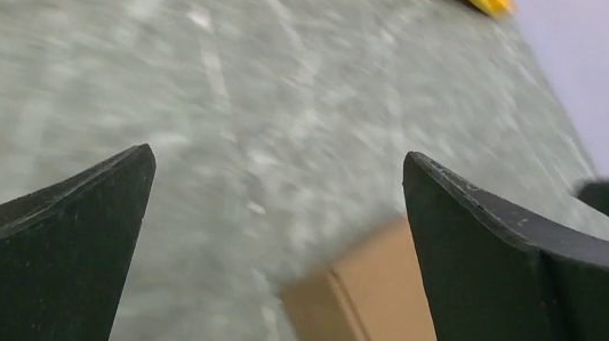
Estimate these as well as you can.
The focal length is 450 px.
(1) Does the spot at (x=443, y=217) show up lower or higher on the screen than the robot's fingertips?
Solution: The spot at (x=443, y=217) is lower in the photo.
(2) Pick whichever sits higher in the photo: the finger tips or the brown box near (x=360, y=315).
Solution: In the photo, the finger tips appear higher than the brown box near (x=360, y=315).
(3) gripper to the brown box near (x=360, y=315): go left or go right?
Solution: Right for the brown box near (x=360, y=315).
